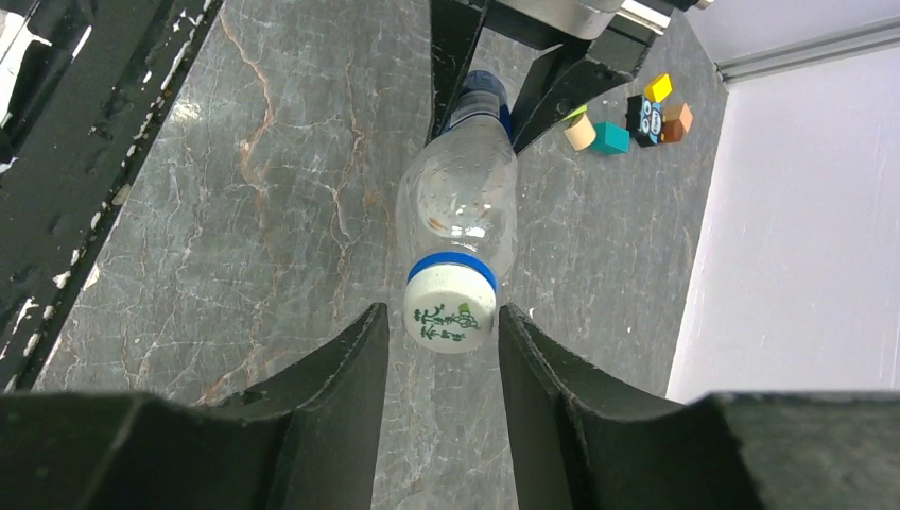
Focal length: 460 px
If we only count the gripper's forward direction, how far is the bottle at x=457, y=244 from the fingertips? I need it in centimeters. 2.4
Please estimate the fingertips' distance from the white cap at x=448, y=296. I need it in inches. 0.3
